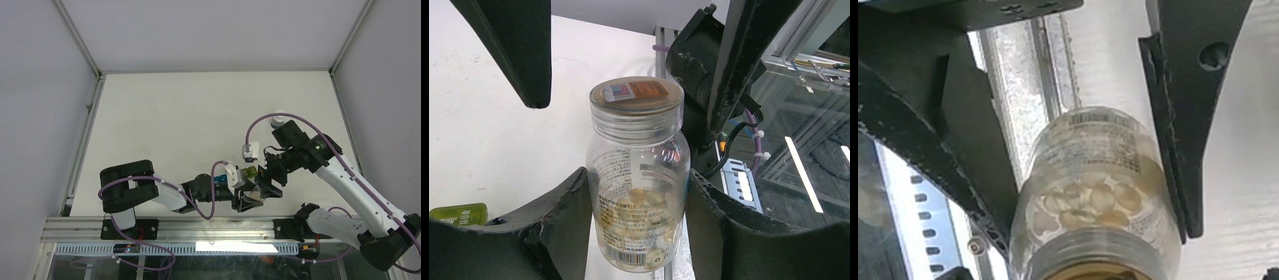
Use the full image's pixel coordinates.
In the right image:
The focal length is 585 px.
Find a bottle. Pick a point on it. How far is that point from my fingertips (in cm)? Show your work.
Where the fingertips would meet: pixel (1119, 278), depth ~ 14.9 cm
Bottle: pixel (1093, 243), depth ~ 14.0 cm
Ahead = object depth - fingertip depth = 14.0 - 14.9 = -0.9 cm
Right of the fingertips ~ -0.6 cm
Down from the fingertips ~ -0.9 cm
Straight-line distance = sqrt(ahead**2 + right**2 + down**2) = sqrt((-0.9)**2 + (-0.6)**2 + (-0.9)**2) = 1.4 cm
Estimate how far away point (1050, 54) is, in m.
0.31
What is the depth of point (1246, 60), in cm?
28.4
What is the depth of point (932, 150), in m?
0.14
